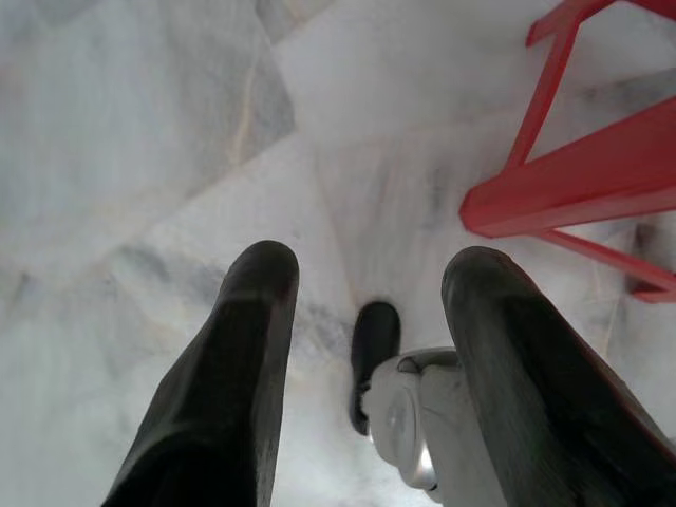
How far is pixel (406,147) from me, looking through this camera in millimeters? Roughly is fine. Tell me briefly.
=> Around 673mm.
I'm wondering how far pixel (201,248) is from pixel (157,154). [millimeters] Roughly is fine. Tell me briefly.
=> That's roughly 165mm.
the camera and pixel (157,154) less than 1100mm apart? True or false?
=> True.
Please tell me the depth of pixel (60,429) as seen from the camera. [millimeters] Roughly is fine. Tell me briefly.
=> Close to 679mm.
